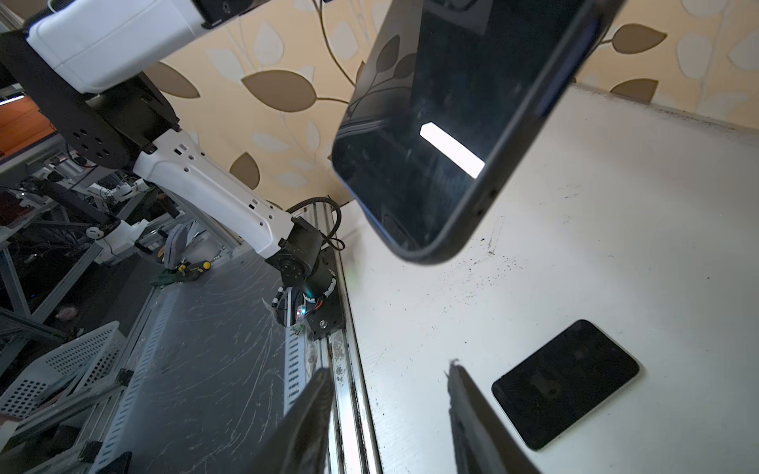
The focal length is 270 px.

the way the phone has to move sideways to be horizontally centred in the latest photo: left.
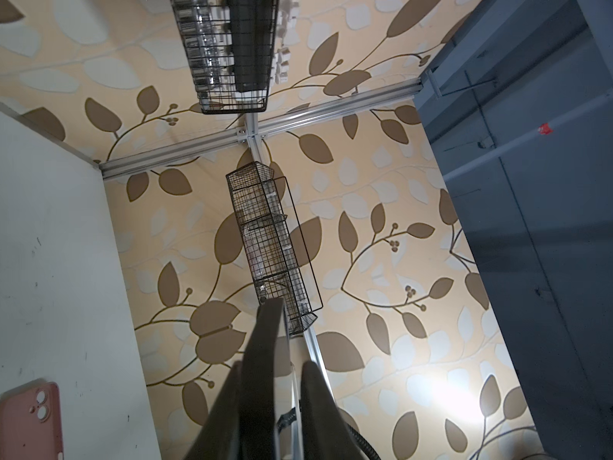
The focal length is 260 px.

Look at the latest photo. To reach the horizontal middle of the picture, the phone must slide right.
